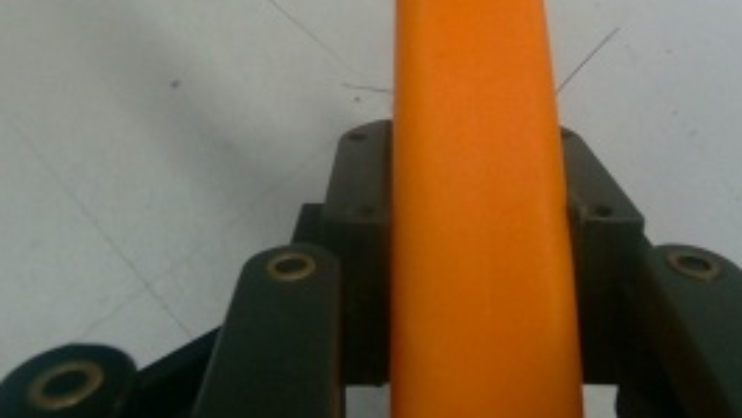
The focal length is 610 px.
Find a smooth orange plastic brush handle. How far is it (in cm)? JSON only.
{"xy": [486, 374], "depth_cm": 6.8}
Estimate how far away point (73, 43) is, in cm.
20.1
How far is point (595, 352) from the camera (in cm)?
7.8
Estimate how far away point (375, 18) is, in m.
0.225
